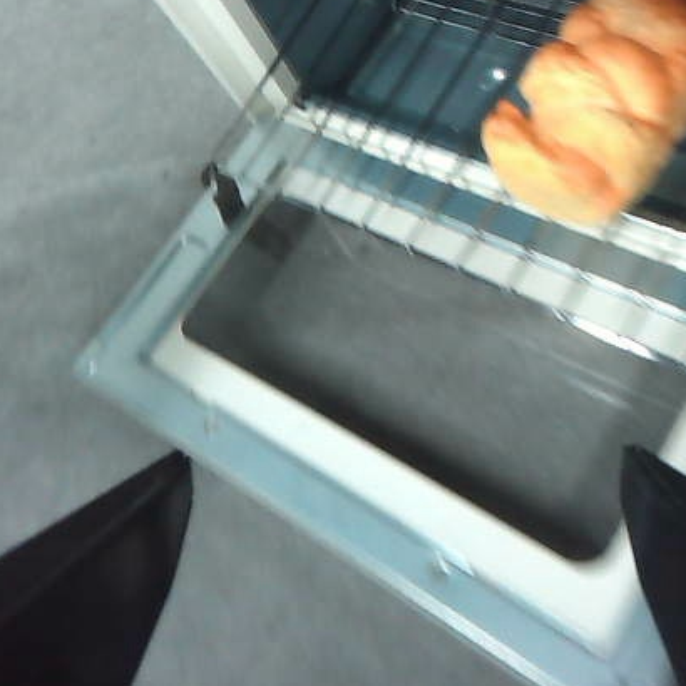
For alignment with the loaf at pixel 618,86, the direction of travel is right.
